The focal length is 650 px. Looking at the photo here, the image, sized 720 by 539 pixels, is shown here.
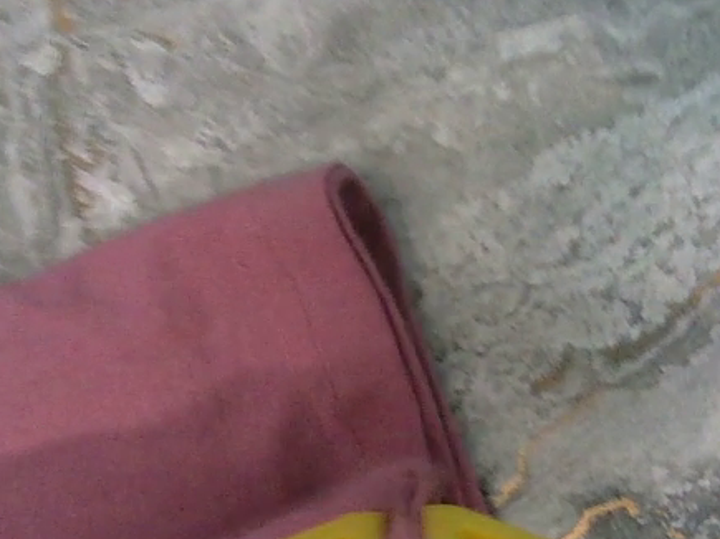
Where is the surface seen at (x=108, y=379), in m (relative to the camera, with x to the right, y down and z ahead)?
(-0.052, 0.023, 0.136)

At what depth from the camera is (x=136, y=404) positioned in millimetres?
135

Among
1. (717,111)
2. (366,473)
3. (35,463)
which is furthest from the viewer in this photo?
(35,463)

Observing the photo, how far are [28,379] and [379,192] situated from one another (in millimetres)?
87

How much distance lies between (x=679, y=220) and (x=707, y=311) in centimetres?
1.6

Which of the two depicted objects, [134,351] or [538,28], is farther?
[134,351]

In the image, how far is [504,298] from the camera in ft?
0.38

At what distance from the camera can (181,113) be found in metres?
0.13

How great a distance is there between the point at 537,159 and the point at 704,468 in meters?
0.06

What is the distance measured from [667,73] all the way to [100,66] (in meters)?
0.11

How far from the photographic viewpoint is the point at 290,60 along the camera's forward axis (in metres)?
0.12

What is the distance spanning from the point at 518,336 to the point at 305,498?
0.05 meters

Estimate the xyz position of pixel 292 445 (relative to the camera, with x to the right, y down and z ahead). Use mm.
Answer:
(-13, 34, 126)

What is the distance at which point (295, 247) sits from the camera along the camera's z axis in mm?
121

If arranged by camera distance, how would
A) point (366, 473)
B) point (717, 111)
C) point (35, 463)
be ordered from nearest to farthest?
point (717, 111)
point (366, 473)
point (35, 463)

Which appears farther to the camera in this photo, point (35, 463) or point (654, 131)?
point (35, 463)

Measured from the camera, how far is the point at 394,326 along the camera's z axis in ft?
0.39

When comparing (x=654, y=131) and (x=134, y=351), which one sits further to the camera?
(x=134, y=351)

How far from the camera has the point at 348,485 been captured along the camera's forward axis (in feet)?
0.41

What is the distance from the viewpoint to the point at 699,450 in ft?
0.36

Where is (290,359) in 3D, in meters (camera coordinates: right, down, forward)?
(-0.013, 0.017, 0.124)

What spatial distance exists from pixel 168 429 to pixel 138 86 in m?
0.07

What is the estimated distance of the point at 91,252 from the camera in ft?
0.44
